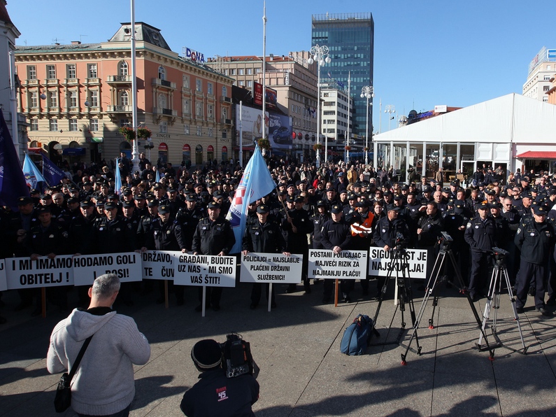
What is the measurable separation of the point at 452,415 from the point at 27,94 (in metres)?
55.1

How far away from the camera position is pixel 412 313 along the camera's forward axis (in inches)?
228

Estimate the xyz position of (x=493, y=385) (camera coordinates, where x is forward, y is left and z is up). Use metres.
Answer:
(4.74, -2.44, -2.00)

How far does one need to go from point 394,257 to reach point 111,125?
47057 millimetres

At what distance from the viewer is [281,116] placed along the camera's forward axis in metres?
76.6

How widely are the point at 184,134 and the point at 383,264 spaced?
49448 millimetres

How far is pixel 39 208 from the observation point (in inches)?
320

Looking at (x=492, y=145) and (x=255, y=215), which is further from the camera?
(x=492, y=145)

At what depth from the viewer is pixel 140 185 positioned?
41.2 ft

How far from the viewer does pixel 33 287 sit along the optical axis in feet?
22.1

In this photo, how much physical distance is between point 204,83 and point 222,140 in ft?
29.5

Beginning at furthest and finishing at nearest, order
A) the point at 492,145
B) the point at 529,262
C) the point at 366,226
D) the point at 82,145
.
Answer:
the point at 82,145 → the point at 492,145 → the point at 366,226 → the point at 529,262

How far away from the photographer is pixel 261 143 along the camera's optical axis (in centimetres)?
2992

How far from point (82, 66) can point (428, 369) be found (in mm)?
51488

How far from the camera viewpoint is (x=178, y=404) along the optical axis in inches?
175

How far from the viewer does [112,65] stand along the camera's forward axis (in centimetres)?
4648

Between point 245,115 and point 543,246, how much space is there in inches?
2360

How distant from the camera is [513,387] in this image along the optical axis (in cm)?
471

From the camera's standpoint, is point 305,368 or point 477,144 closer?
point 305,368

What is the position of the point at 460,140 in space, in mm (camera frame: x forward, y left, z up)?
(28964, -12611, 4714)

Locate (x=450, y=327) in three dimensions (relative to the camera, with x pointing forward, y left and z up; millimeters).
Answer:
(6381, -2619, -1815)

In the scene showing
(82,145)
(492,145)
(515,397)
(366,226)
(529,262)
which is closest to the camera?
(515,397)

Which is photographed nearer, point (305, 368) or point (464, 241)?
point (305, 368)
